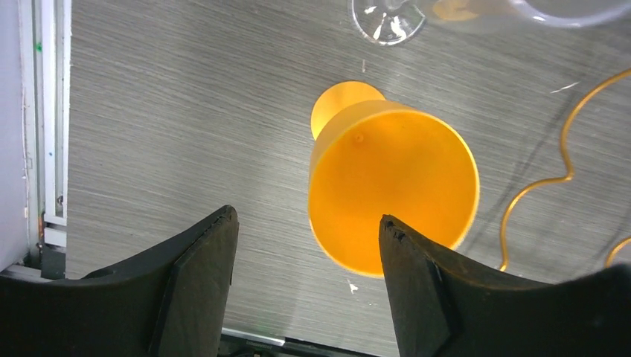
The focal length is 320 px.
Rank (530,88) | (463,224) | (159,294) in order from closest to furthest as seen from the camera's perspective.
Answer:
(159,294) → (463,224) → (530,88)

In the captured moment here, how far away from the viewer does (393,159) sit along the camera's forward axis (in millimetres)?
213

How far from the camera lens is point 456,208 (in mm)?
162

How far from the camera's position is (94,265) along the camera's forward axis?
0.360 meters

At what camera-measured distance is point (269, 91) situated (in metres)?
0.289

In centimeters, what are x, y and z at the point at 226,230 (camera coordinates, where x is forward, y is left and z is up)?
(13.0, 3.6, -2.1)

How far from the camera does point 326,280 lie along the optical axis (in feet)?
1.227

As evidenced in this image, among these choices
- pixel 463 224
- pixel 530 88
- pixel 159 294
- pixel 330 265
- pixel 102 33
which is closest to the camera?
pixel 159 294

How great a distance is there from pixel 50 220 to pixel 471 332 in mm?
440

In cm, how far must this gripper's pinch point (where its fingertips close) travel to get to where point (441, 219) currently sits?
7.4

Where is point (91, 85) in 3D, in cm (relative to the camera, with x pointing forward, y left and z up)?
(28.4, 20.0, 8.3)

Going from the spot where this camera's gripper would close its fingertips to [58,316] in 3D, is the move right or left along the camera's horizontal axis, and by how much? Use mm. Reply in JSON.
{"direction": "left", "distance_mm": 36}

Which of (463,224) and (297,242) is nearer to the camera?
(463,224)

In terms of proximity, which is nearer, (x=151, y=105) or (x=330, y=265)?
(x=151, y=105)

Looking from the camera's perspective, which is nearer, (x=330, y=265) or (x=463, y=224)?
(x=463, y=224)

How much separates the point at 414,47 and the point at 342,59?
6.3cm

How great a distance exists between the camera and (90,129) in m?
0.300

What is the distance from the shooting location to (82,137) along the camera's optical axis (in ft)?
0.992

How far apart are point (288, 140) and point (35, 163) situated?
279mm

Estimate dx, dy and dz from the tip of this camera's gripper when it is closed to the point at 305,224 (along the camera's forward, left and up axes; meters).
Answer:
(0.196, 0.008, -0.031)

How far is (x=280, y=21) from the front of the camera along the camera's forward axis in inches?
10.52

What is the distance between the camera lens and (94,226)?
0.340m

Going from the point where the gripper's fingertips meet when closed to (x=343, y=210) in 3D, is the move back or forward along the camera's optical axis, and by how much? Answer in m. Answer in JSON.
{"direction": "forward", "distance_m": 0.045}

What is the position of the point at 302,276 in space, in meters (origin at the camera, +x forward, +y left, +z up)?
(0.371, 0.015, -0.112)

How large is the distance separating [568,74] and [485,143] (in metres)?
0.090

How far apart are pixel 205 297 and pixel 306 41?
23.2 centimetres

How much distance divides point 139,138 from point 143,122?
0.057ft
